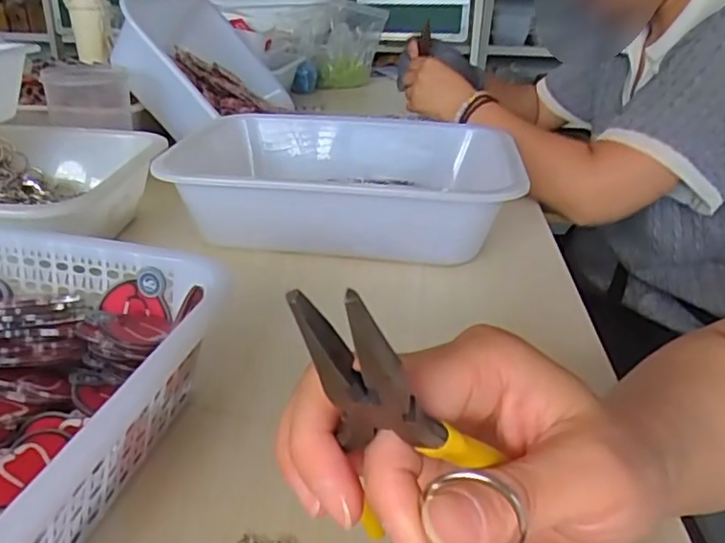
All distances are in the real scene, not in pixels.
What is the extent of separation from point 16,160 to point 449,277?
48.0cm

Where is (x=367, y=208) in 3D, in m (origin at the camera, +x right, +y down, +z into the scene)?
(0.003, -0.053, 0.507)

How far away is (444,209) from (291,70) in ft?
2.640

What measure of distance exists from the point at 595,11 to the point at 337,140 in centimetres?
66.9

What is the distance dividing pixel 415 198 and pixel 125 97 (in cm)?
45.3

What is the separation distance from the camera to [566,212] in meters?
0.641

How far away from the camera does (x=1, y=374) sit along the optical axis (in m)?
0.312

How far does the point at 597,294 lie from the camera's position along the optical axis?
0.877 m

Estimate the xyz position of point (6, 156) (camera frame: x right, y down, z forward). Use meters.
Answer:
(-0.386, -0.125, 0.632)

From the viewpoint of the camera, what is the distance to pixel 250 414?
0.367 metres

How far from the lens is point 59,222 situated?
0.447 meters

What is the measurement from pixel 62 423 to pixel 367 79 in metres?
1.161

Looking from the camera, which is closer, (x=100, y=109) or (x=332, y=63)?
(x=100, y=109)

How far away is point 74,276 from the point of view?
383 millimetres

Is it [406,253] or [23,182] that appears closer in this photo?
[406,253]

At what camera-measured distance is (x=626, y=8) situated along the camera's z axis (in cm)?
109.0

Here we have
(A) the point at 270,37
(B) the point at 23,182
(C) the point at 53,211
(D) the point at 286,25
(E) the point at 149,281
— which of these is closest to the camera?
(E) the point at 149,281

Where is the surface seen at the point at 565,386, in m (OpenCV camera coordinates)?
(0.057, 0.033, 0.177)

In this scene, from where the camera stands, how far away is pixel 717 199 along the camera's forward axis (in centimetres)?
71.2

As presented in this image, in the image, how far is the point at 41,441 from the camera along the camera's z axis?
288 mm

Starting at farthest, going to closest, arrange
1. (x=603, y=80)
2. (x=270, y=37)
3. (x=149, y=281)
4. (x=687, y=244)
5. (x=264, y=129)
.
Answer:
(x=270, y=37) → (x=603, y=80) → (x=687, y=244) → (x=264, y=129) → (x=149, y=281)

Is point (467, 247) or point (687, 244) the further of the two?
point (687, 244)

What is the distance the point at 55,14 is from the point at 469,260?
1.874m
